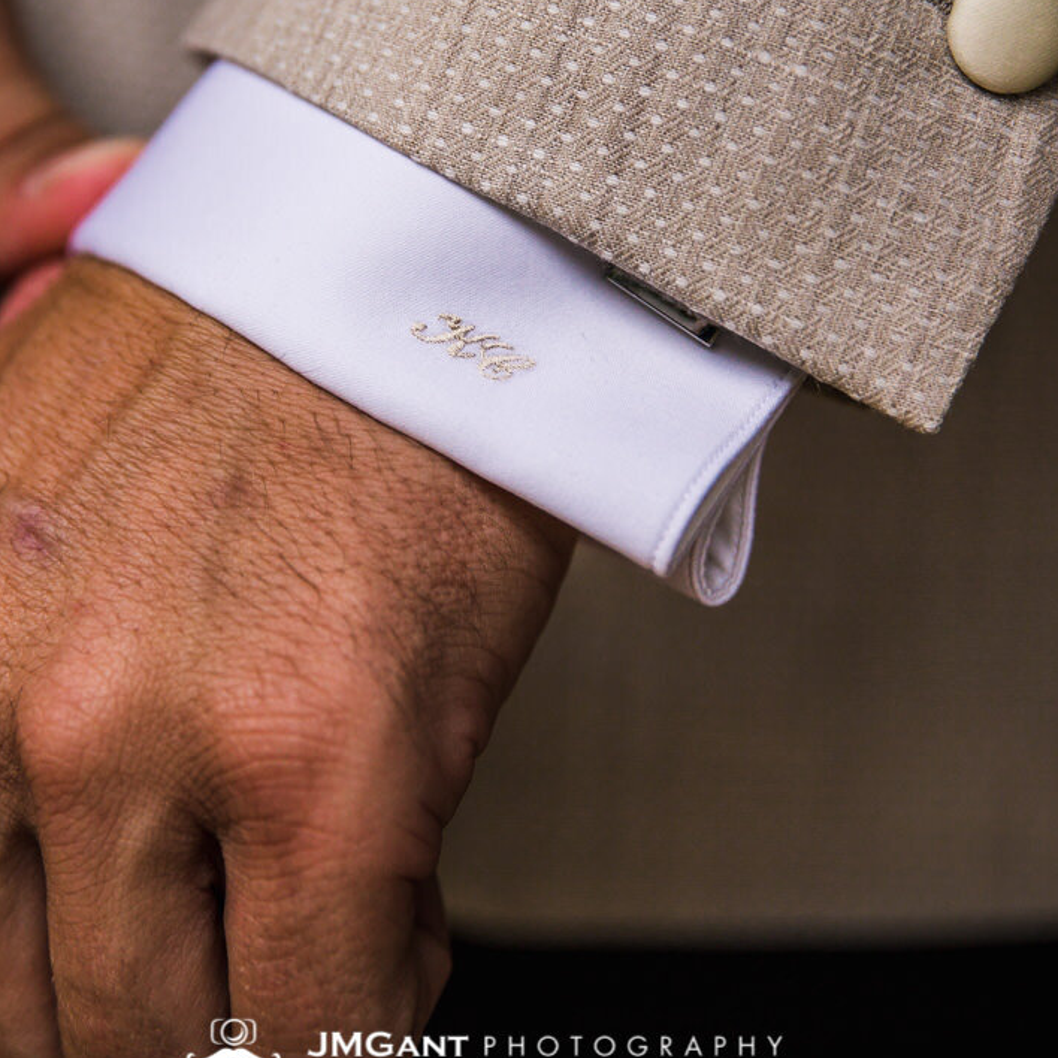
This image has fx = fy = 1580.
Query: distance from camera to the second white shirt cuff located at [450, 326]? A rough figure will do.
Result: It's roughly 20cm from the lens.
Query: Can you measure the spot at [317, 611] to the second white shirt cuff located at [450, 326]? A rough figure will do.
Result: I get 4cm.
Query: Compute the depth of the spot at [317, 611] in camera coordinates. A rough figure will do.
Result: Approximately 19cm.
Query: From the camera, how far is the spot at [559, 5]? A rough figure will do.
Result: Looks like 19cm.
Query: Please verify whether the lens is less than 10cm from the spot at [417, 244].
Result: No.
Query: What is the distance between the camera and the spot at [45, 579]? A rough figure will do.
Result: About 20cm from the camera.
